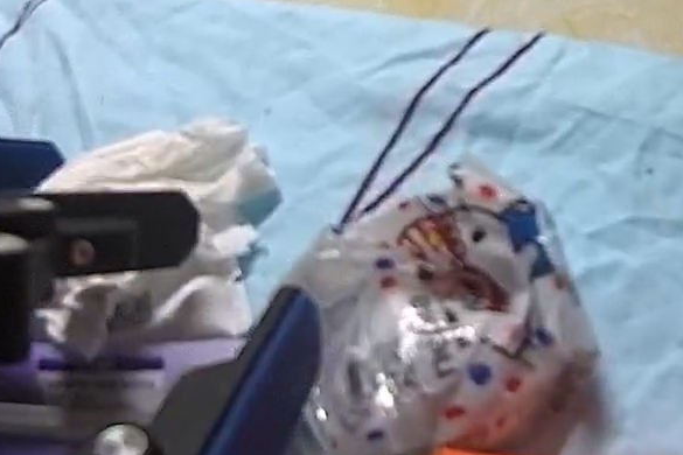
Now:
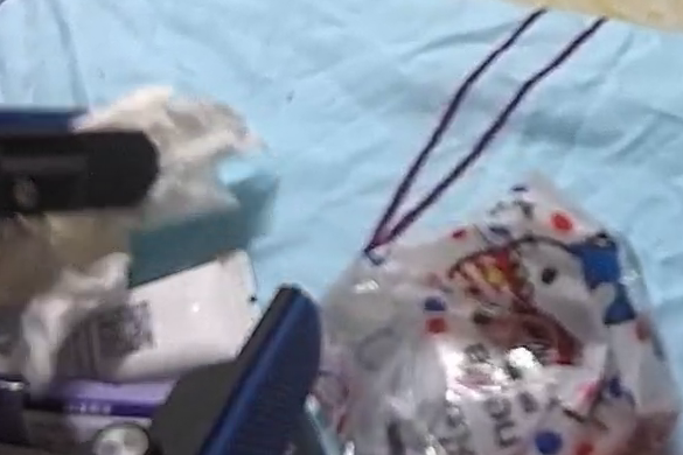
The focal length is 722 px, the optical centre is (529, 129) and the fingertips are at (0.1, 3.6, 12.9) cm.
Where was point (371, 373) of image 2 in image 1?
[337, 332]
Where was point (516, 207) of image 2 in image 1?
[450, 180]
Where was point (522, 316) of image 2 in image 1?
[460, 273]
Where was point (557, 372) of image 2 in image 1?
[488, 316]
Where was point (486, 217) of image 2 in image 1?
[426, 190]
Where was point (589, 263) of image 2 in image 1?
[513, 227]
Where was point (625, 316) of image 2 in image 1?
[545, 270]
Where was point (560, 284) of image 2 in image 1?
[488, 242]
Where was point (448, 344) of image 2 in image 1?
[397, 297]
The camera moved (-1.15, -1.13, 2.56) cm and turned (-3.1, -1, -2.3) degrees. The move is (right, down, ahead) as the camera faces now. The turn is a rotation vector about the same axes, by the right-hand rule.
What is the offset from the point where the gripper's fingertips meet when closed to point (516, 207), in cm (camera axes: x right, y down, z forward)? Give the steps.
In image 1: (450, 180)
Lens distortion: small
With the camera's turn undone = (450, 180) rotated by (3.1, 1, 2.3) degrees = (462, 138)
Parallax in y = 138 - 207 = -69 px
Pixels from centre = 138 - 129 = 9 px
Depth = (focal length × move down - pixels from centre × move ahead) / parallax = (722 × (-1.13) - 9 × 2.56) / (-69) = (-815.86 - 23.04) / (-69) = -838.9 / (-69) = 12.2 cm
Right of the camera = (x - centre x) × depth / focal length = (516 - 529) × 12.2 / 722 = -0.2 cm
Down from the camera = (y - centre y) × depth / focal length = (207 - 129) × 12.2 / 722 = 1.3 cm
From the fingertips = (right, down, depth) - fingertips = (-0.2, 1.3, 12.2) - (0.1, 3.6, 12.9) = (-0.3, -2.3, -0.7) cm
Between the fingers? no
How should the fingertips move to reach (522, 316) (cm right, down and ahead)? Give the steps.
In image 1: (460, 273)
Lens distortion: small
With the camera's turn undone = (460, 273) rotated by (3.1, 1, 2.3) degrees = (468, 230)
Parallax in y = 230 - 316 = -86 px
Pixels from centre = 230 - 129 = 101 px
Depth = (focal length × move down - pixels from centre × move ahead) / parallax = (722 × (-1.13) - 101 × 2.56) / (-86) = (-815.86 - 258.56) / (-86) = -1074.42 / (-86) = 12.5 cm
Right of the camera = (x - centre x) × depth / focal length = (522 - 529) × 12.5 / 722 = -0.1 cm
Down from the camera = (y - centre y) × depth / focal length = (316 - 129) × 12.5 / 722 = 3.2 cm
From the fingertips = (right, down, depth) - fingertips = (-0.1, 3.2, 12.5) - (0.1, 3.6, 12.9) = (-0.2, -0.4, -0.4) cm
Between the fingers? yes
